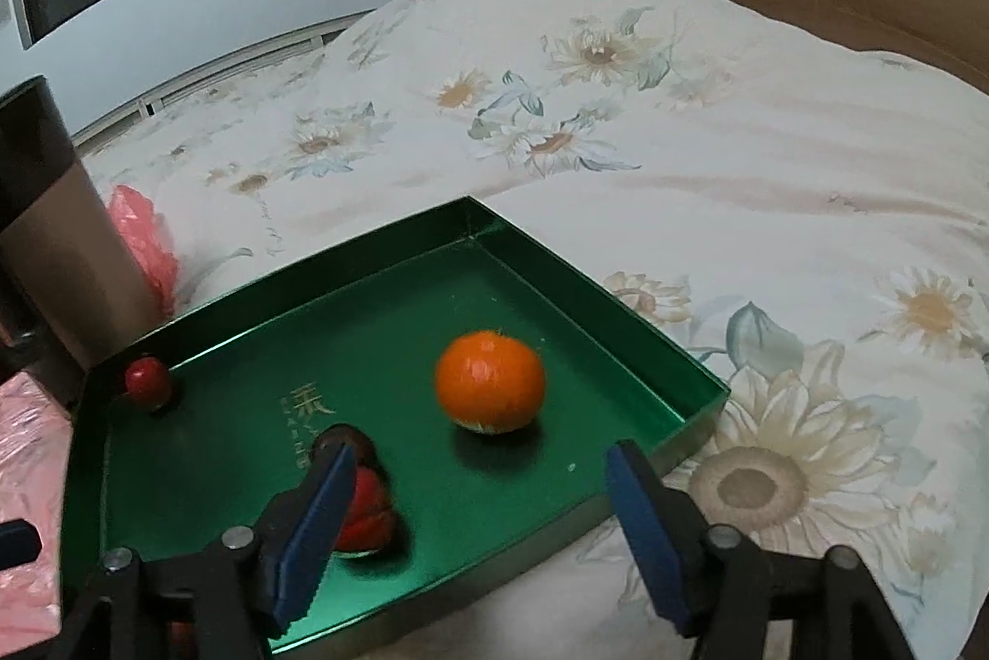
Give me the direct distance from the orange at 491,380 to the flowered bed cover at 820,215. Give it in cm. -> 28.1 cm
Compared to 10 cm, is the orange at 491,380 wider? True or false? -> False
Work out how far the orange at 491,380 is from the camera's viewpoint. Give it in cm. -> 16.8 cm
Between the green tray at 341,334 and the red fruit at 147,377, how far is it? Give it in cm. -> 12.5 cm
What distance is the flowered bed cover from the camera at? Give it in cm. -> 25.5 cm
